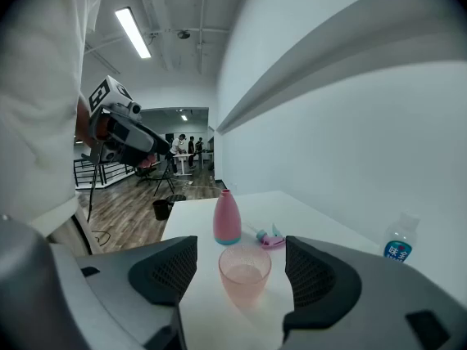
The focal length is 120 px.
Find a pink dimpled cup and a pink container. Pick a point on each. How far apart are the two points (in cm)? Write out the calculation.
Pink dimpled cup: pixel (245, 266), depth ≈ 19.0 cm
Pink container: pixel (227, 218), depth ≈ 31.9 cm
Gap across the image ≈ 6.4 cm
Depth gap = 31.9 - 19.0 = 12.9 cm
Total distance = √(gap across the image² + depth gap²) = √(6.4² + 12.9²) = 14.4 cm
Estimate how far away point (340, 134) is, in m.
0.410
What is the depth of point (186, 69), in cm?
280.9
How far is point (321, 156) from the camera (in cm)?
51.7
